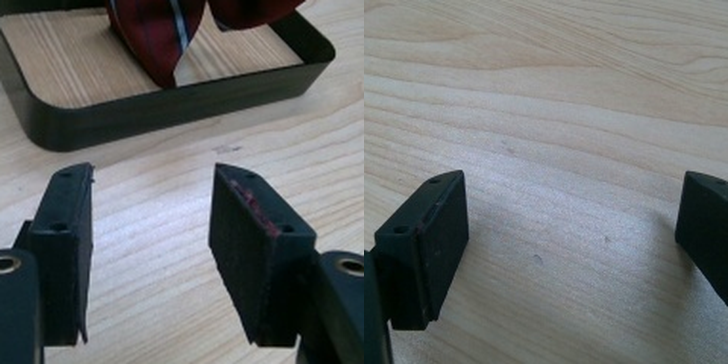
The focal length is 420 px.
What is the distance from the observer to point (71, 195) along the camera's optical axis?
0.085 m

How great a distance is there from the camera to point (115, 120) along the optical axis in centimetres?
19.4

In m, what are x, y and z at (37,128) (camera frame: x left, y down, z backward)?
(0.067, -0.025, -0.182)

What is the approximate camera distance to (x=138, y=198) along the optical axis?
0.640 ft

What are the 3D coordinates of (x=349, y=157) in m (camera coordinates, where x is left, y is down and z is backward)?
(-0.098, -0.015, -0.267)

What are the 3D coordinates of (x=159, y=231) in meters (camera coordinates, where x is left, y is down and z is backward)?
(0.011, 0.022, -0.189)

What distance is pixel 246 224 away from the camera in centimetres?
8.6

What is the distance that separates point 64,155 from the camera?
19.4 cm

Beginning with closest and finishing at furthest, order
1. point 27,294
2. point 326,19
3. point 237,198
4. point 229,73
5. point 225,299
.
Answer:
point 27,294
point 237,198
point 225,299
point 229,73
point 326,19

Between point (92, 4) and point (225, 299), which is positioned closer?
point (225, 299)

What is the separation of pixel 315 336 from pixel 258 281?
0.013 meters

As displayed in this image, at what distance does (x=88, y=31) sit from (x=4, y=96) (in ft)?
0.224

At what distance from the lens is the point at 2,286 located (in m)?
0.061

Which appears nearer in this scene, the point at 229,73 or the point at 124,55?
the point at 124,55

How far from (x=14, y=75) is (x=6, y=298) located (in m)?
0.147

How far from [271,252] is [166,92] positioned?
13.5 cm

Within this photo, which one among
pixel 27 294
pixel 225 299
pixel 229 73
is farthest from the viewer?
pixel 229 73

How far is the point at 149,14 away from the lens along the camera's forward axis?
8.23 inches

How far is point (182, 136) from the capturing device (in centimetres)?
22.9

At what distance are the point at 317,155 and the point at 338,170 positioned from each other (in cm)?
1.4

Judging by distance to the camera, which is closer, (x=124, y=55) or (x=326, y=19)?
(x=124, y=55)

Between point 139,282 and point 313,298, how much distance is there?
0.107 metres

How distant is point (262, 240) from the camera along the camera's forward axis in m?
0.079
